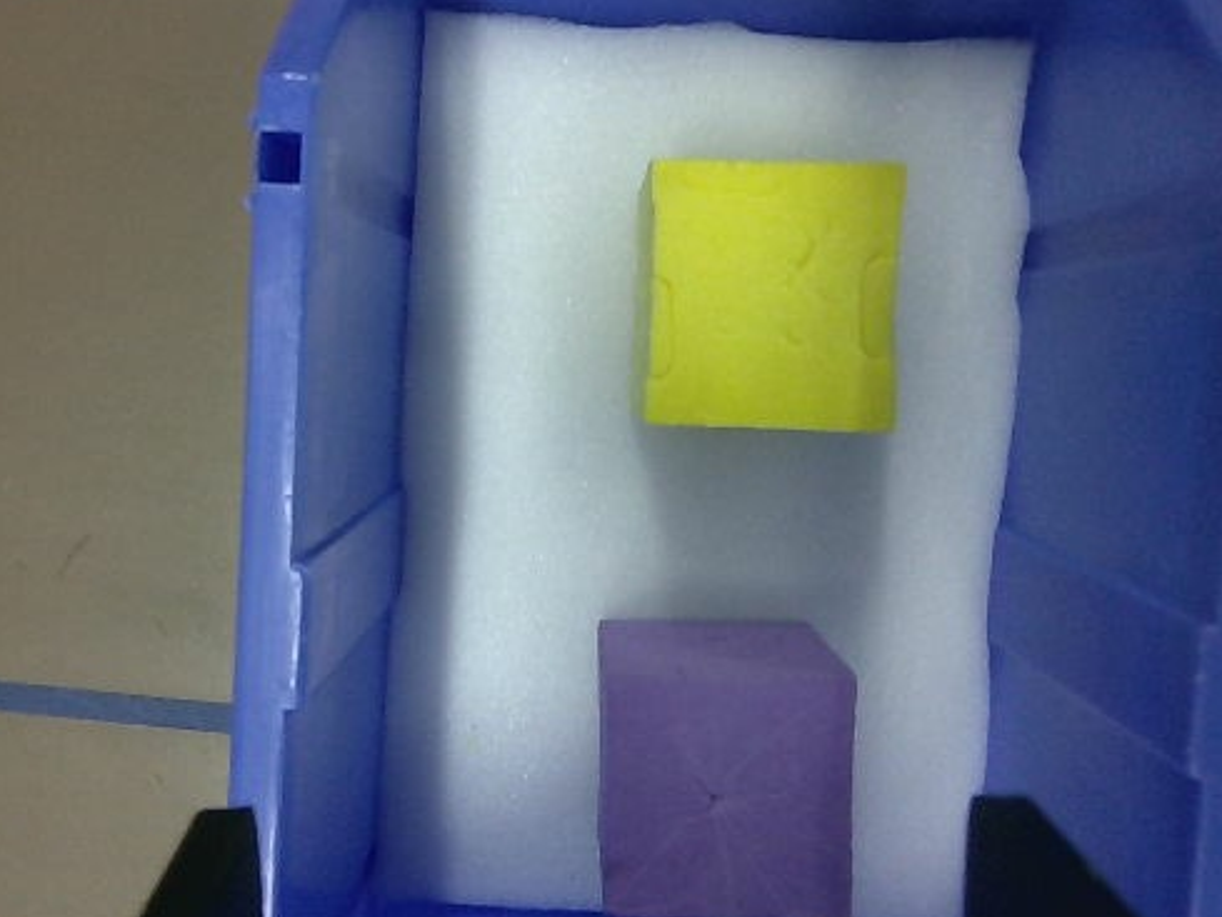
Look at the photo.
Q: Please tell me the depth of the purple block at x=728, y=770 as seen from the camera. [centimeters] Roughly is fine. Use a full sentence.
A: The camera is separated from the purple block at x=728, y=770 by 27 cm.
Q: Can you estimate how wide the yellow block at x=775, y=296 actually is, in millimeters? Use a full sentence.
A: The true width of the yellow block at x=775, y=296 is 58 mm.
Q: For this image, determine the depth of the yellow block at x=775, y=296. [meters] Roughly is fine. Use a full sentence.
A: The yellow block at x=775, y=296 lies at roughly 0.27 m from the camera.
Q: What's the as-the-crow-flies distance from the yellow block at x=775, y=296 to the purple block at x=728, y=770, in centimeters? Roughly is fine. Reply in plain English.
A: Straight-line distance, the yellow block at x=775, y=296 to the purple block at x=728, y=770: 11 cm.
